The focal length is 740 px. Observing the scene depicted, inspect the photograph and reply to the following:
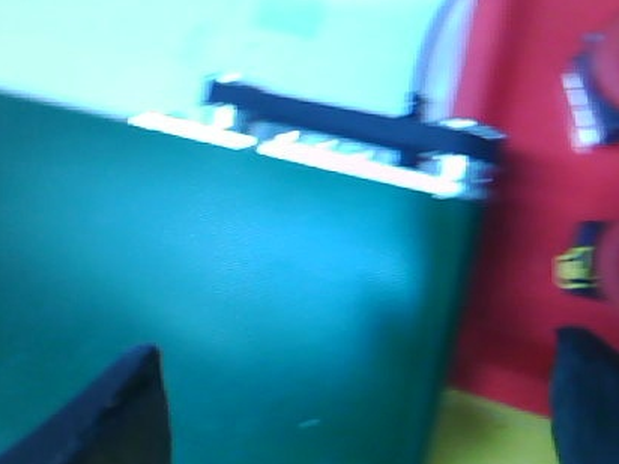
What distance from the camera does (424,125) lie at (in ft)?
0.827

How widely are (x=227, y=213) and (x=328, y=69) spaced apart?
0.330 feet

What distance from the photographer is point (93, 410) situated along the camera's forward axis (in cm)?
9.4

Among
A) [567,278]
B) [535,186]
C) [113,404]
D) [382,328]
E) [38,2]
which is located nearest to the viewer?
[113,404]

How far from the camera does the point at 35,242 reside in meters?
0.275

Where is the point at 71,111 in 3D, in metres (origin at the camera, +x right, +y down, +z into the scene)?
(-0.086, -0.044, 0.272)

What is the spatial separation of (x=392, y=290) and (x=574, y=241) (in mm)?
81

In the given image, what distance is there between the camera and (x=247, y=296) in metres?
0.261

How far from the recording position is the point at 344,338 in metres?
0.254

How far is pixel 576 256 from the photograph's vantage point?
10.58 inches

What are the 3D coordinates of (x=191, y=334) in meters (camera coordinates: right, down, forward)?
(-0.041, 0.036, 0.264)

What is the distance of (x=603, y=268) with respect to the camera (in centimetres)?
23.2

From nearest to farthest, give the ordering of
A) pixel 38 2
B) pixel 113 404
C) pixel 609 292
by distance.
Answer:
pixel 113 404 → pixel 609 292 → pixel 38 2

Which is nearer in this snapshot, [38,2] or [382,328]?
[382,328]

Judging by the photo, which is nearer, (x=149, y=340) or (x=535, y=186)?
(x=149, y=340)

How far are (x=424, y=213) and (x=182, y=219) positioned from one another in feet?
0.280

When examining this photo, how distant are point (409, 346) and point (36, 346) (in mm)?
133

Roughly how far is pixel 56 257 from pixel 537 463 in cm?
20.8

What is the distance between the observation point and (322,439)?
25.6 centimetres

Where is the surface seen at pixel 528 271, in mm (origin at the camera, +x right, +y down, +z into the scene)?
(92, 17, 310)

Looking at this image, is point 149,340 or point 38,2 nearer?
point 149,340

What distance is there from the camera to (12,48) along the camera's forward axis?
35.6 cm

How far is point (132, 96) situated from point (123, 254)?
10.5 cm
